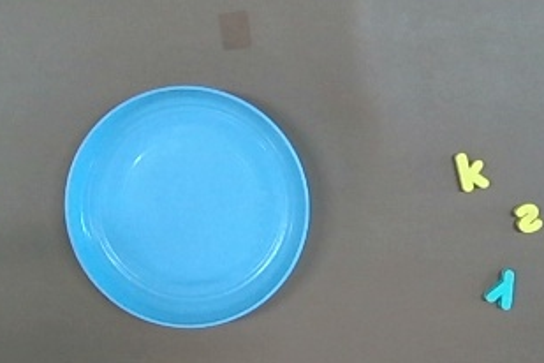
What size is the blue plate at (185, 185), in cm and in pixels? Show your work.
Real size ≈ 19.7 cm
Edge pixels: (66, 207), (308, 207)
Size in pixels = 308 - 66 = 242 px
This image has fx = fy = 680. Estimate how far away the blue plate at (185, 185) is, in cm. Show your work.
Distance = focal length · real size / size in pixels = 680 · 19.7 / 242 = 55.4 cm
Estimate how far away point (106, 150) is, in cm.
55.3
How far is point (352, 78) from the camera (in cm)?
56.6
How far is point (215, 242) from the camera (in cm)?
57.4
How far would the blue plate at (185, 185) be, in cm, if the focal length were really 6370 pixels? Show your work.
Distance = focal length · real size / size in pixels = 6370 · 19.7 / 242 = 518.5 cm
